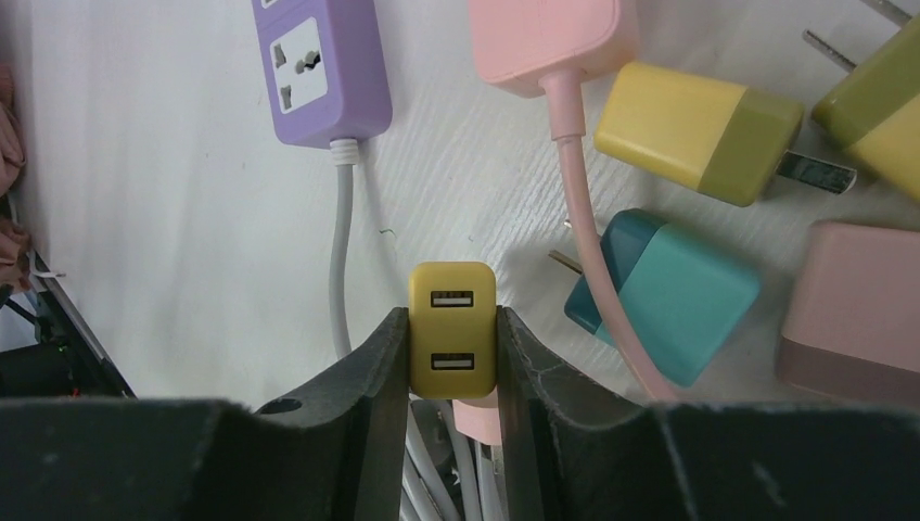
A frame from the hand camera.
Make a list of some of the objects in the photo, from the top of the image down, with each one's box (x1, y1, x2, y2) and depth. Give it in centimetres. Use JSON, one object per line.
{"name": "purple power strip", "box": [252, 0, 393, 149], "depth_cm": 20.0}
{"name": "pink plug adapter", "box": [469, 0, 676, 399], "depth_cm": 12.6}
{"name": "teal plug adapter", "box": [564, 208, 761, 386], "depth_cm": 13.6}
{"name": "pink plug adapter", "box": [776, 223, 920, 408], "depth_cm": 11.5}

